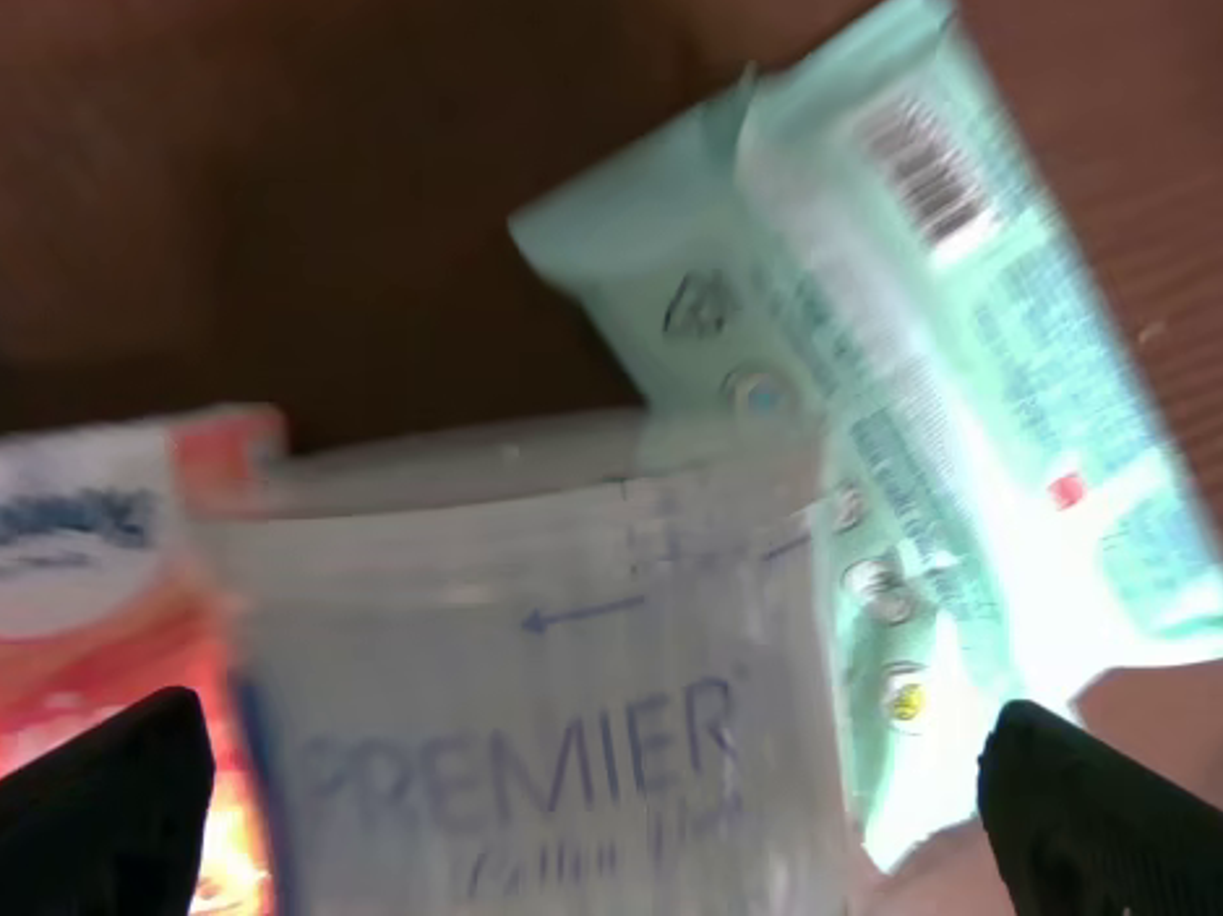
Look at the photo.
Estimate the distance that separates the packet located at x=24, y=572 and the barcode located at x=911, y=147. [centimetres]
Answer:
14.5cm
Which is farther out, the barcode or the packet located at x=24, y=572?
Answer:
the barcode
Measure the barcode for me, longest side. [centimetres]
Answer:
2.6cm
